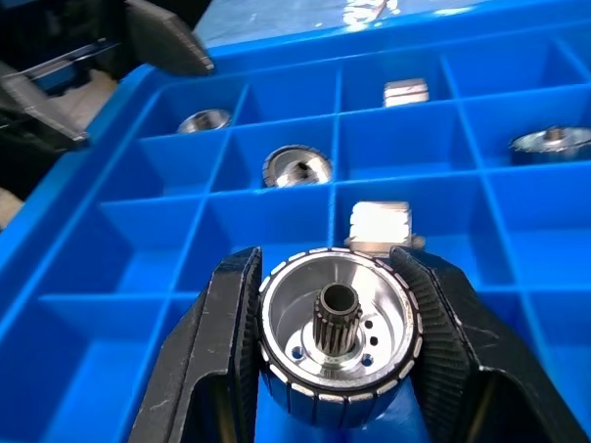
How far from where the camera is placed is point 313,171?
0.591ft

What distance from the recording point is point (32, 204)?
0.157m

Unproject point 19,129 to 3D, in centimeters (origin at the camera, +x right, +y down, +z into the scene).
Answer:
(-10.1, -3.4, 13.5)

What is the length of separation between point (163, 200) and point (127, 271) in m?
0.043

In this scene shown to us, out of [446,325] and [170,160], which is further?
[170,160]

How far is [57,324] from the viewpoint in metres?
0.145

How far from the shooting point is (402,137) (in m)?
0.188

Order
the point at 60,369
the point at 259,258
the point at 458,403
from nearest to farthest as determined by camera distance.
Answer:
the point at 458,403 < the point at 259,258 < the point at 60,369

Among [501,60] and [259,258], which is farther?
[501,60]

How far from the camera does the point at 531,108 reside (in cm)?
17.4

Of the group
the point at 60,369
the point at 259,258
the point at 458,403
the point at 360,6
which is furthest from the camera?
the point at 360,6

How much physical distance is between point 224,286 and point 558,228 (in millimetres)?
143

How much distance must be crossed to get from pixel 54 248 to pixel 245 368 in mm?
125

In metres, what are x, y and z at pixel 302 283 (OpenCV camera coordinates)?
(0.001, 0.014, 0.088)

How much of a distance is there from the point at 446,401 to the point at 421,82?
16.9cm

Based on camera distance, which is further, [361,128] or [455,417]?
[361,128]

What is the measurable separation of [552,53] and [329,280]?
0.186 m

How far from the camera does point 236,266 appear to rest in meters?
0.084

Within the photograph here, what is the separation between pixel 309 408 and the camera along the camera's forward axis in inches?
2.86

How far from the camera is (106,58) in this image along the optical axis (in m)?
0.189

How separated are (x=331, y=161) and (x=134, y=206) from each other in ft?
0.308

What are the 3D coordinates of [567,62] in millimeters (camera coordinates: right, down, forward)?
(131, -77, 187)

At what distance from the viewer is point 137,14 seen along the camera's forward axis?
6.87 inches
